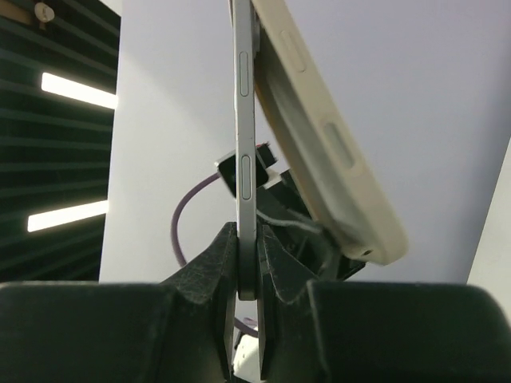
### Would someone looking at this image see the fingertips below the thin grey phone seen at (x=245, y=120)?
Yes.

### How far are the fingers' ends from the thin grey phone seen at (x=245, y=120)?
5.3 centimetres.

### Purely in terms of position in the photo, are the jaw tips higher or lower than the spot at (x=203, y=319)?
Higher.

